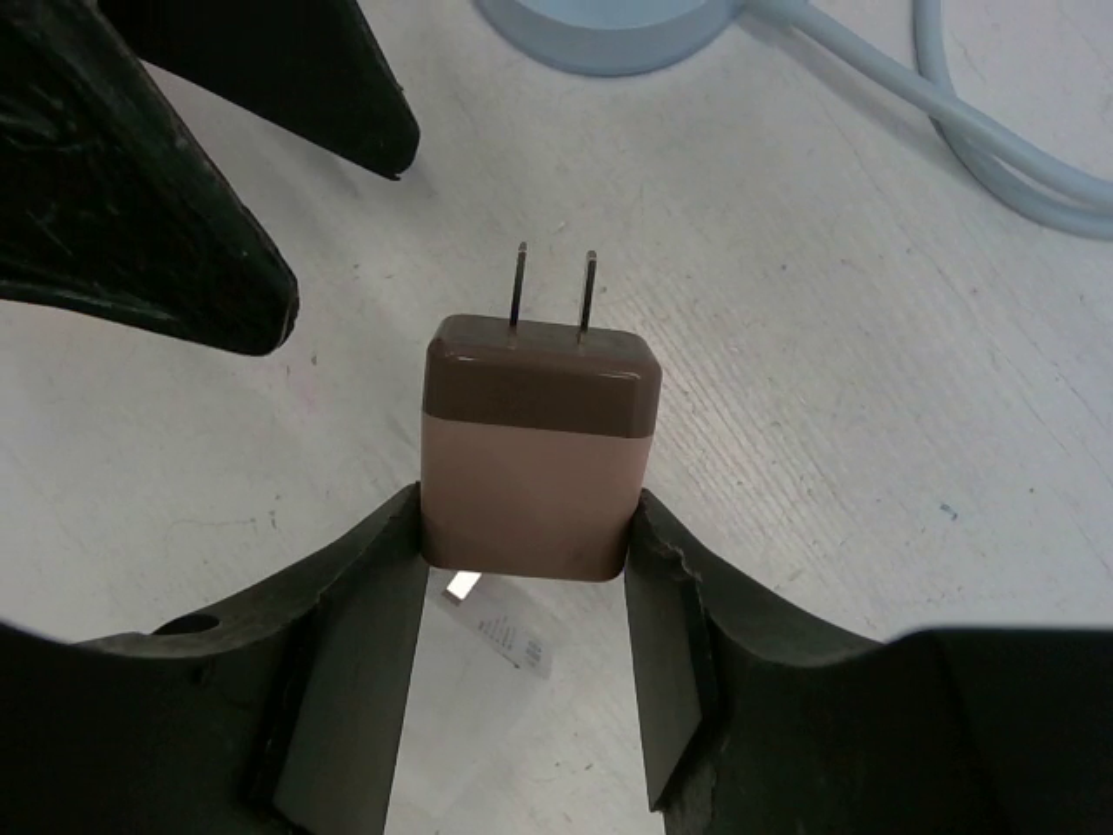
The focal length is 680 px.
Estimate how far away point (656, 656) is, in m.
0.10
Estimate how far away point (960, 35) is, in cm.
21.5
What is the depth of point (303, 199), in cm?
22.7
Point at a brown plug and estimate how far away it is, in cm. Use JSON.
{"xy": [539, 416], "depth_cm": 11.6}
